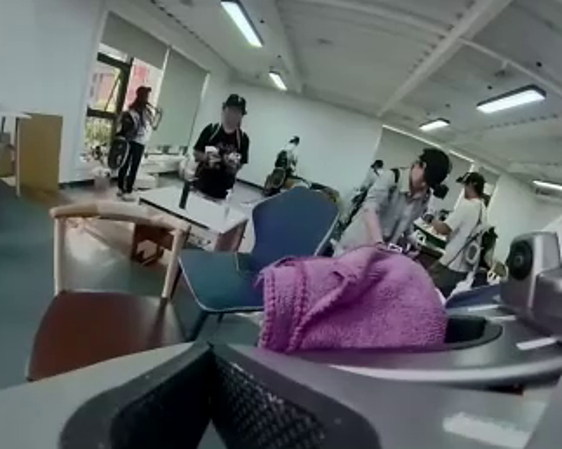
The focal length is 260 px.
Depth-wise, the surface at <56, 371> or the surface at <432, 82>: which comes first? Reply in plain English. Between the surface at <56, 371> and the surface at <432, 82>, the lens is nearest to the surface at <56, 371>.
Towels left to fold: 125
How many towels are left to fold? There are 125 towels left to fold.
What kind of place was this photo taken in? It is an indoor room with white walls, tables and chairs.
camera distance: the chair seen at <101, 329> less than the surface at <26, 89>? Yes.
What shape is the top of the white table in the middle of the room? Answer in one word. Rectangular
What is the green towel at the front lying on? The towel is purple-pink, not green.
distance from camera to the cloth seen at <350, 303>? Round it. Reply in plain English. The distance from the camera to the cloth seen at <350, 303> comes out to 11 centimeters.
